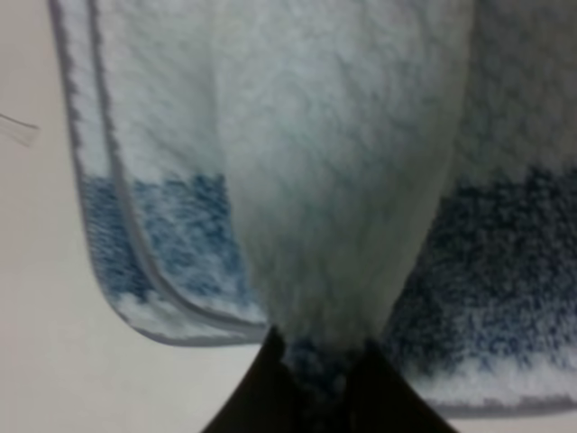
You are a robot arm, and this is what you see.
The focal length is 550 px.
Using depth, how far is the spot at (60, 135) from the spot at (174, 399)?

10.7 cm

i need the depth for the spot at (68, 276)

20.8 cm

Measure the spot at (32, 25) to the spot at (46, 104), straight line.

2.7 cm

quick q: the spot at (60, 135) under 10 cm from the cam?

no

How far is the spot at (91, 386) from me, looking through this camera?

21.5 cm

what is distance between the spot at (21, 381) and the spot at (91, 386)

2.9 cm

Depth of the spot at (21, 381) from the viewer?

21.9 cm

